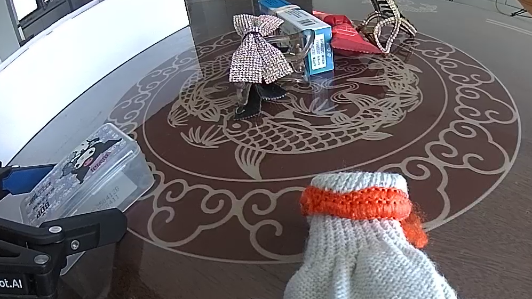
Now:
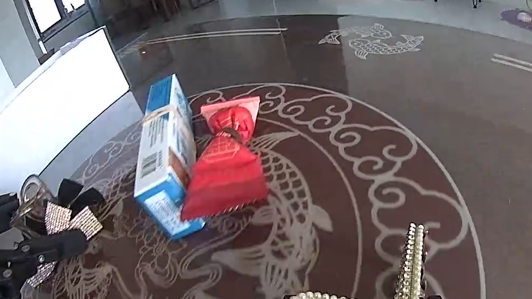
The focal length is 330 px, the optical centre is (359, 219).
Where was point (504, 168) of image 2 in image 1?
[500, 48]
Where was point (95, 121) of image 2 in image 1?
[169, 33]
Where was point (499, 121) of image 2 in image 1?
[492, 34]
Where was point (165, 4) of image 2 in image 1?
out of view
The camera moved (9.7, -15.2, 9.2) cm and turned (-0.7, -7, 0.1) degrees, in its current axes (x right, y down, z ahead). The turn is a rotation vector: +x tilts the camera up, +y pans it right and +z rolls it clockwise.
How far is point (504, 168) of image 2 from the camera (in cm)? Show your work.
In image 1: (500, 48)
Lens distortion: too large to triangulate
Estimated depth ≈ 17.2 cm
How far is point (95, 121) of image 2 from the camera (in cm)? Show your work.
In image 1: (169, 33)
Lens distortion: too large to triangulate
Estimated depth ≈ 29.5 cm
